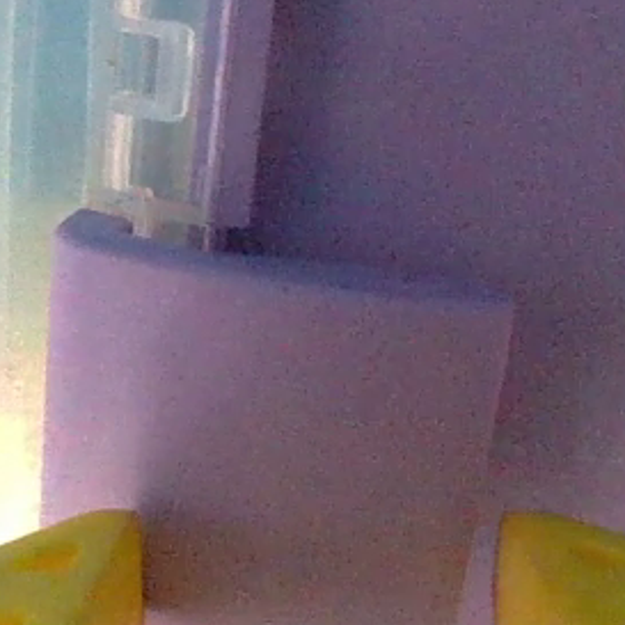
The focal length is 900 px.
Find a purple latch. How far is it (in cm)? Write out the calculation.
Position in the image: (273, 445)
Edges: (47, 431), (478, 516)
Span in the image = √((478 − 47)² + (516 − 431)²) = 439 px
Actual span ≈ 4.5 cm
Distance from the camera = focal length × actual span / span in the image = 900 × 4.5 / 439 = 9.2 cm
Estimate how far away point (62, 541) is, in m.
0.082
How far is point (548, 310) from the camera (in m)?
0.101
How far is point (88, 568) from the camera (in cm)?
7.6
